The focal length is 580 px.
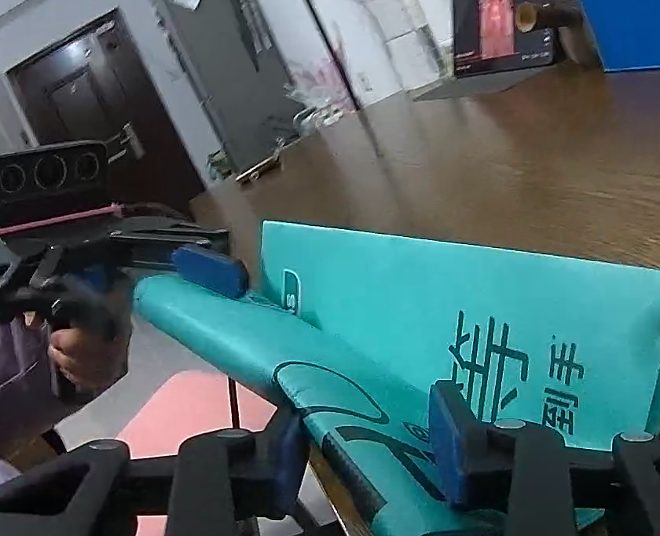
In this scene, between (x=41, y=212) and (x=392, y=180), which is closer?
(x=41, y=212)

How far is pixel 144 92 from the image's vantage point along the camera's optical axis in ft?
14.403

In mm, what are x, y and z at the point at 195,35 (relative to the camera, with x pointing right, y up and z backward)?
(-790, 1329, -3151)

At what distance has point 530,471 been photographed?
0.264ft

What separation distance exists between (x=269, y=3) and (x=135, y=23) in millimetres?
1840

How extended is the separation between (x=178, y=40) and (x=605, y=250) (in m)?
3.336

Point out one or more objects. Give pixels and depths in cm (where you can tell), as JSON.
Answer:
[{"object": "teal shopping bag", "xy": [457, 294]}, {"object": "tablet", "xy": [504, 12]}, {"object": "flower vase", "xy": [394, 12], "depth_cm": 105.8}, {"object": "pink stool", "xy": [198, 412]}]

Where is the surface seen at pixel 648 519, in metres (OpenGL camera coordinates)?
(0.040, -0.032, -0.062)

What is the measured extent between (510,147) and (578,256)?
235mm

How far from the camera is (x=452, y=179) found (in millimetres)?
473

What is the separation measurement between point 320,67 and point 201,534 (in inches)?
105.81

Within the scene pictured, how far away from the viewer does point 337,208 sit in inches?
22.02

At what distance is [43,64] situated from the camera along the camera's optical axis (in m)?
4.244

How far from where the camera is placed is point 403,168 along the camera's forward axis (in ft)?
1.902

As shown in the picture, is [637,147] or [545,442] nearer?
[545,442]

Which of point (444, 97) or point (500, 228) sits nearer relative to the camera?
point (500, 228)

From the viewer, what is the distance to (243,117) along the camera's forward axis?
3.287 m

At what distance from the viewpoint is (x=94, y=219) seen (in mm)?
361
